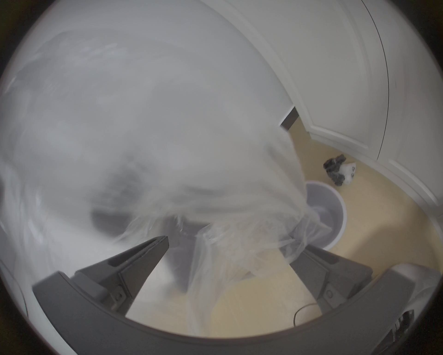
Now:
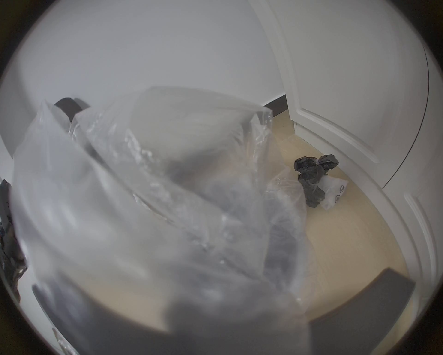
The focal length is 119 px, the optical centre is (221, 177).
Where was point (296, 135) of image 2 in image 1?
[313, 139]
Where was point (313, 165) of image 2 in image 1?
[333, 163]
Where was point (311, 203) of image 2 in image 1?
[338, 184]
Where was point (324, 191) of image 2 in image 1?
[343, 174]
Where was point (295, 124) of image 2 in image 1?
[311, 133]
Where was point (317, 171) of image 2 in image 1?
[336, 166]
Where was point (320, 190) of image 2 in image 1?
[341, 175]
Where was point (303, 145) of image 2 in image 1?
[320, 145]
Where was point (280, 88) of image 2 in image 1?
[288, 105]
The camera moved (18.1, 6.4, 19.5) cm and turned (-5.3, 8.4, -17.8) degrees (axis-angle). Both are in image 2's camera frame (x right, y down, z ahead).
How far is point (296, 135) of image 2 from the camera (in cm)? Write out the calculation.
Same point in image 1: (313, 139)
Lens distortion: too large to triangulate
Depth by eye: about 45.9 cm
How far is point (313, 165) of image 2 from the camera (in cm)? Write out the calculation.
Same point in image 1: (333, 163)
Lens distortion: too large to triangulate
Depth by eye: about 21.9 cm
